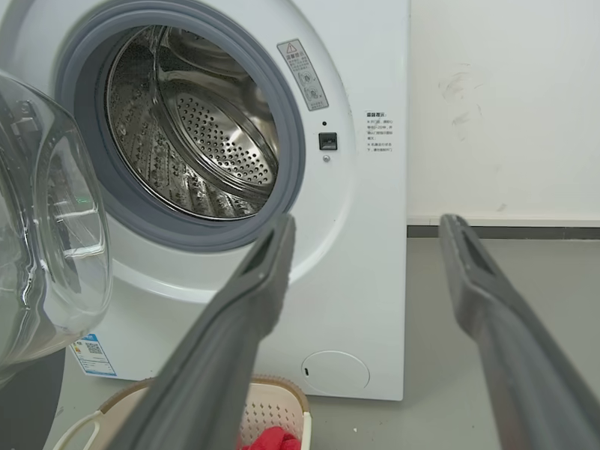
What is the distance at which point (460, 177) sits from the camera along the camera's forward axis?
1002 millimetres

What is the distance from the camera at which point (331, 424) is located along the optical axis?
25.81 inches

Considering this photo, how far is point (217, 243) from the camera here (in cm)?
57.4

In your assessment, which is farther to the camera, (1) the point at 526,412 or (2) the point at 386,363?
(2) the point at 386,363

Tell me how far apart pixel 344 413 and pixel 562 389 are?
682mm

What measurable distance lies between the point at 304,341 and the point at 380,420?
0.204 meters

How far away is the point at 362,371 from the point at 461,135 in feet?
2.216

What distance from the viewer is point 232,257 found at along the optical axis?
57.8 cm

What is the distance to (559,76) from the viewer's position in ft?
2.693

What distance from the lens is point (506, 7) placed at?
0.787 m

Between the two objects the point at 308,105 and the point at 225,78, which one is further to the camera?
the point at 225,78

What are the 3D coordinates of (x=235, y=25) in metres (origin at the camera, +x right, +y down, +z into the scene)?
(-0.073, -0.227, 0.425)

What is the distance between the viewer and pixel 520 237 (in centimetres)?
104.2

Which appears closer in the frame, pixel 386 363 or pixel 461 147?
pixel 386 363

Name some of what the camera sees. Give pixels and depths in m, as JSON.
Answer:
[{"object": "machine", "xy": [363, 50], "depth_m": 0.380}]

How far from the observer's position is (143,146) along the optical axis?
31.89 inches

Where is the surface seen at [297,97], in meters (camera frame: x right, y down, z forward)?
(-0.004, -0.152, 0.442)

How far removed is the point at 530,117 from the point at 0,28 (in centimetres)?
104.2
